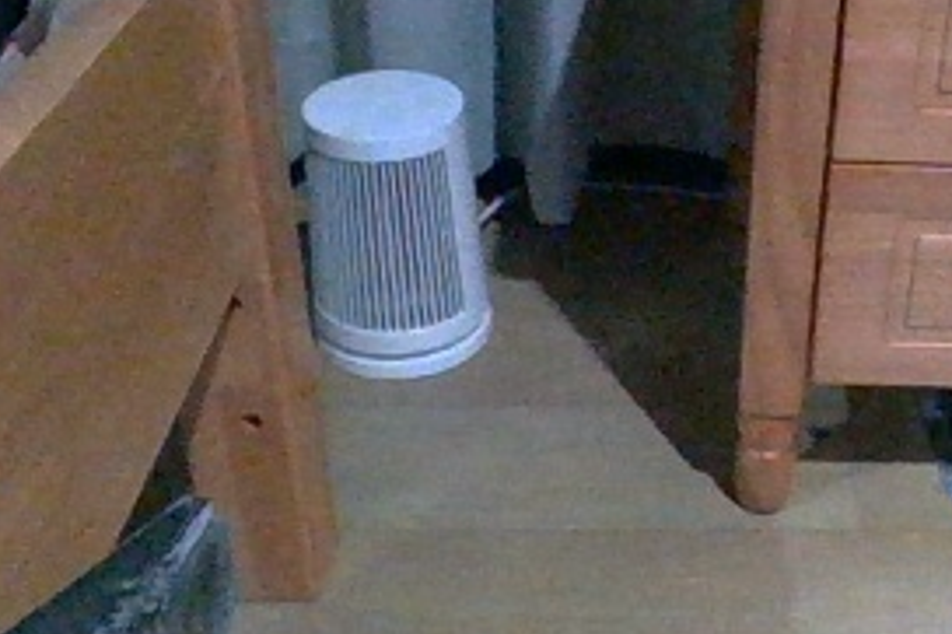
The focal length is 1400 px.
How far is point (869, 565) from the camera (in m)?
0.880
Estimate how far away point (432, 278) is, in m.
1.036
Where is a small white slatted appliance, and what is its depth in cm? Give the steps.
Pixel: (400, 292)
Opposite edges: (376, 71), (410, 378)
Span in pixels = sqrt((410 - 376)^2 + (378 - 71)^2) = 309 px
Actual span: about 23.1 cm
Distance = focal length * actual span / span in pixels = 1400 * 23.1 / 309 = 104.7 cm
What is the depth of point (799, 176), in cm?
76.3
